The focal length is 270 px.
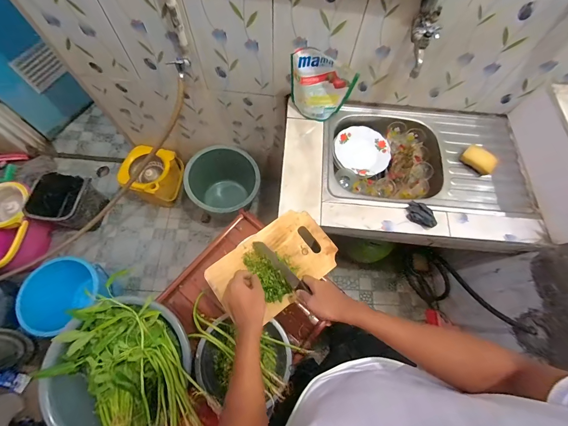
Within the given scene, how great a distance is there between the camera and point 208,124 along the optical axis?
121.0 centimetres

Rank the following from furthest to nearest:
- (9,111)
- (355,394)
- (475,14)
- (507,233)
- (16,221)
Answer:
1. (9,111)
2. (16,221)
3. (507,233)
4. (475,14)
5. (355,394)

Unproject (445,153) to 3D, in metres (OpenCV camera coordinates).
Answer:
(0.566, -0.209, 0.947)

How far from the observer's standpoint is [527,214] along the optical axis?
0.883 metres

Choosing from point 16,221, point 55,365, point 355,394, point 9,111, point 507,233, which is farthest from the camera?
point 9,111

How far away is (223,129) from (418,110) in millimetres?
807

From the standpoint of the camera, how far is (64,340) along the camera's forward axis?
61.1 cm

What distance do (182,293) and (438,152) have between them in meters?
0.976

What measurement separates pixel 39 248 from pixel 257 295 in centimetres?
148.3

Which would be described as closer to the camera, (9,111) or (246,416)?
(246,416)

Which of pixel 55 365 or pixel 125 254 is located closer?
pixel 55 365

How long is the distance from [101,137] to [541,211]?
219.2 cm

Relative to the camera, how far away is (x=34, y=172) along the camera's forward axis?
5.225 ft

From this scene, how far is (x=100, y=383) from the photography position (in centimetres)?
61.3

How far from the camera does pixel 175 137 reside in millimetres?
1303

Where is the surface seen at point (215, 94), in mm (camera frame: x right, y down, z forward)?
(-260, -449, 1027)

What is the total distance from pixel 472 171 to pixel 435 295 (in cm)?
71.3

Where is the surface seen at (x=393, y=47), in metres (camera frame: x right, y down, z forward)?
(0.321, -0.484, 0.792)

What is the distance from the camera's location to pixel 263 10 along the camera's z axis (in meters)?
0.731

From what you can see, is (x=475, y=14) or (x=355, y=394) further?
(x=475, y=14)

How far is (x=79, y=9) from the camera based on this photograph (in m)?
0.788

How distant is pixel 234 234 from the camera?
0.884 metres

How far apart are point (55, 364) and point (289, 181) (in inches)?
28.85
